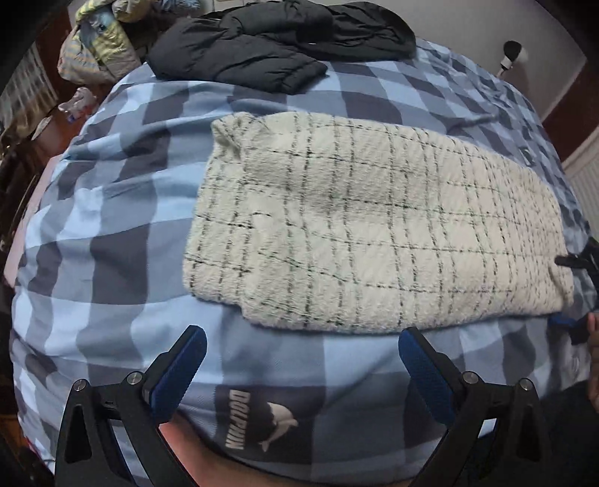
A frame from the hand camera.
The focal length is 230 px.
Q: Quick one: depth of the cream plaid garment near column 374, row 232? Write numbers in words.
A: Seventeen centimetres.
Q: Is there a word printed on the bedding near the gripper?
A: Yes, it says DOLPHIN.
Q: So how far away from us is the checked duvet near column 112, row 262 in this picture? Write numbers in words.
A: Fifteen centimetres.
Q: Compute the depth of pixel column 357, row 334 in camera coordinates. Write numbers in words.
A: Fifteen centimetres.
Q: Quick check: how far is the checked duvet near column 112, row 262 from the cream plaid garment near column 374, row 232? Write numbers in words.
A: Twenty-two centimetres.
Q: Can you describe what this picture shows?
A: A gripper's two jaws reach over a bed with blue checked bedding, where a folded cream cloth with dark grid lines lies in the middle and a dark puffy garment sits at the far side.
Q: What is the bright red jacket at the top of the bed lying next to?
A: The jacket at the top of the bed is black, not red, and it lies next to a cream-coloured cloth item.
